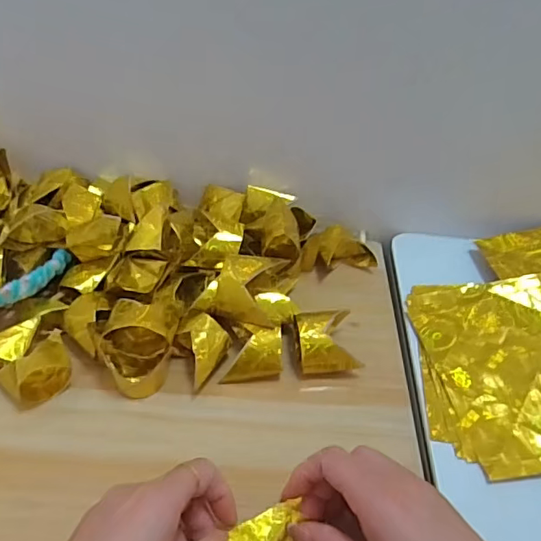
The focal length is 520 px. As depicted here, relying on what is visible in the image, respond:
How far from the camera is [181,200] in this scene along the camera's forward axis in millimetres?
502

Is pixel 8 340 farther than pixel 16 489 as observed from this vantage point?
Yes

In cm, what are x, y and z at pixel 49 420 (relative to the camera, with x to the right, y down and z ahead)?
(-15.1, 10.2, 35.3)

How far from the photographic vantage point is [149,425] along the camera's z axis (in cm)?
34.9

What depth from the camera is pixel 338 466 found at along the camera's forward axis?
278 millimetres

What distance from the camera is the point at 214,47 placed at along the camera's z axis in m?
0.581

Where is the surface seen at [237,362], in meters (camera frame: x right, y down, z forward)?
(-0.024, 0.067, 0.376)

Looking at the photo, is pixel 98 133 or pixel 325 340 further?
pixel 98 133

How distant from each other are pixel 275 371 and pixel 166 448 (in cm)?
9.4

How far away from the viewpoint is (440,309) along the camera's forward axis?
0.431 metres

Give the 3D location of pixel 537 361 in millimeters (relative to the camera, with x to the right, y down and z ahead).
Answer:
(198, 68, 383)

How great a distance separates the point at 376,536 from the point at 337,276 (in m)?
0.265

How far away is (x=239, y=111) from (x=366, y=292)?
261mm

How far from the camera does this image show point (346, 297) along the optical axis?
0.465 meters

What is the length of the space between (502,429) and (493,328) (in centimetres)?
8.6

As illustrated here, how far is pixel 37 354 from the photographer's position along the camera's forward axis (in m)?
0.363

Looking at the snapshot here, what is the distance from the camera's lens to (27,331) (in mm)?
378

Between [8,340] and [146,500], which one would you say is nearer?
[146,500]

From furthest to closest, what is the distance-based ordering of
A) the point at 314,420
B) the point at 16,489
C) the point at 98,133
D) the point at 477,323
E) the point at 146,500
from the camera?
the point at 98,133
the point at 477,323
the point at 314,420
the point at 16,489
the point at 146,500

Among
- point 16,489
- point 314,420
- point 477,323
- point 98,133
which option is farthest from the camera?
point 98,133

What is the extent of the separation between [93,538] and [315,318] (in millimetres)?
216

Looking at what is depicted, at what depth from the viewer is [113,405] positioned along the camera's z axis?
362 mm

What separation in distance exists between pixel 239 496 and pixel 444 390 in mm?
165
